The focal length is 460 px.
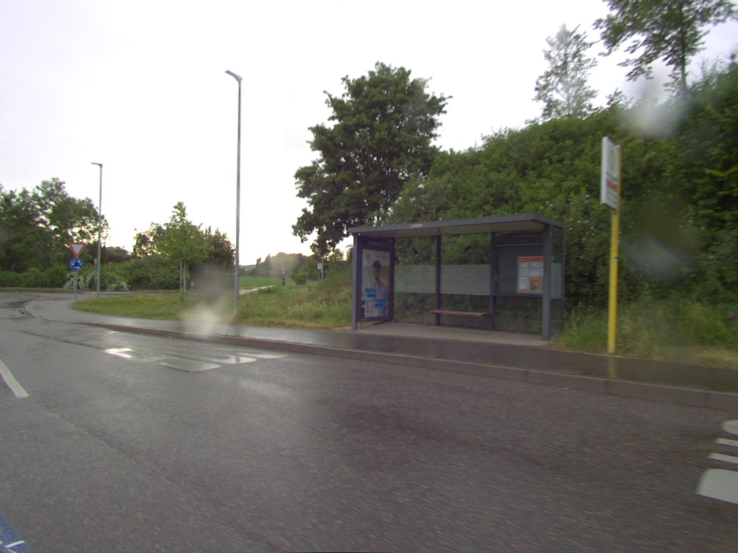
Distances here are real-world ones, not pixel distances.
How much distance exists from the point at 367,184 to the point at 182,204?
32.2ft

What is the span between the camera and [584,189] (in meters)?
10.0

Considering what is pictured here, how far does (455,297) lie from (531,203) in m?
2.88

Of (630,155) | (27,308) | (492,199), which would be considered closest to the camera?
(630,155)

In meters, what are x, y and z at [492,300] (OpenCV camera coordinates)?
(2.88, 0.54, 10.92)

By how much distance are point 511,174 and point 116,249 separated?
2364 inches

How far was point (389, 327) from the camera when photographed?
11.5 metres

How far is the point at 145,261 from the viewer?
53814 millimetres

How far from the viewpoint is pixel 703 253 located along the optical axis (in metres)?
9.19

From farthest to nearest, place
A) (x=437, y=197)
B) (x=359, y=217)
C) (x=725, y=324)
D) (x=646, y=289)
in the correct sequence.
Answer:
(x=359, y=217) → (x=437, y=197) → (x=646, y=289) → (x=725, y=324)

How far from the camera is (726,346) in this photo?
7.69 m

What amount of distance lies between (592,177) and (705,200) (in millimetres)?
2355

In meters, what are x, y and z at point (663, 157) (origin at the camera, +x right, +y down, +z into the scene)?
(6.89, -2.72, 11.20)

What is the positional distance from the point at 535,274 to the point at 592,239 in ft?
4.39

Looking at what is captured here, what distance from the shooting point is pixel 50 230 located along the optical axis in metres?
51.4

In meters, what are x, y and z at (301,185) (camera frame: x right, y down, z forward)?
(-3.26, -4.28, 22.12)

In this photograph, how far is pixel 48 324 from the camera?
16.3 metres

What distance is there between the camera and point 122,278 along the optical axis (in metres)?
49.4

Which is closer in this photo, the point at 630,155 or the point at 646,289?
the point at 646,289

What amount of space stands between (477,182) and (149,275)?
46873mm

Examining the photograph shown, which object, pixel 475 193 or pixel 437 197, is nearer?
pixel 475 193

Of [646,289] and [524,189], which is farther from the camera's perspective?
[524,189]

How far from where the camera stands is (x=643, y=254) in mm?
10437
